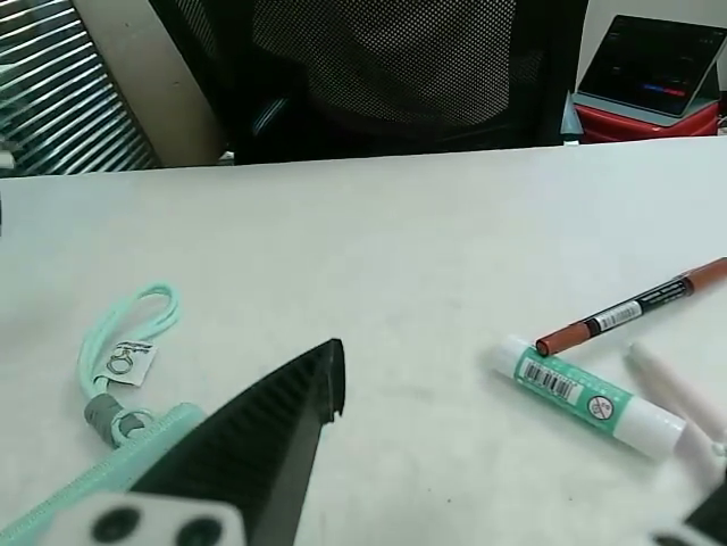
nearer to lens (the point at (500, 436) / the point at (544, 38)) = point at (500, 436)
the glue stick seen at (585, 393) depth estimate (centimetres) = 22.8
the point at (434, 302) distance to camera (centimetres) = 29.4
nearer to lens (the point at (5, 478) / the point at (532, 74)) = point at (5, 478)
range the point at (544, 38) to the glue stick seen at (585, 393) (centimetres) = 41.7
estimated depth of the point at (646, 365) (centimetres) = 25.2
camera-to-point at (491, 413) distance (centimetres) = 24.0
